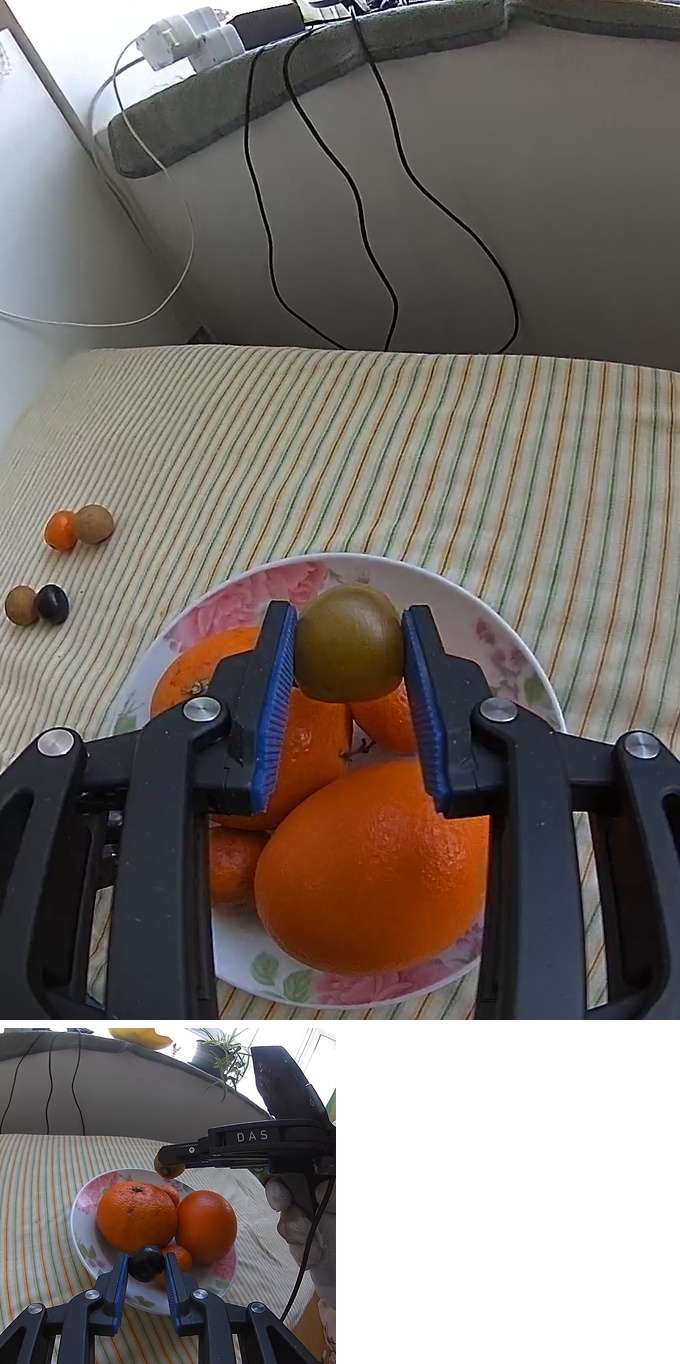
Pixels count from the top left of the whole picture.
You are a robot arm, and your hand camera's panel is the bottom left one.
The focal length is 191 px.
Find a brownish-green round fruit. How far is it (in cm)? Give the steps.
Position in the image: (169, 1170)
Edges: (153, 1164), (181, 1173)
Span in pixels = sqrt((181 - 153)**2 + (1173 - 1164)**2) = 29 px
Real span ~ 2.8 cm
Depth = focal length * real span / span in pixels = 191 * 2.8 / 29 = 18.4 cm
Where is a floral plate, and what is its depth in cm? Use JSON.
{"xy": [88, 1201], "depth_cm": 18.1}
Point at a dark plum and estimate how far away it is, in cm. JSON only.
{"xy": [146, 1262], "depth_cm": 11.3}
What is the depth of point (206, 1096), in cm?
49.3
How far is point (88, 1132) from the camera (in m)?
0.47
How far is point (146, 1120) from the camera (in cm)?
50.3
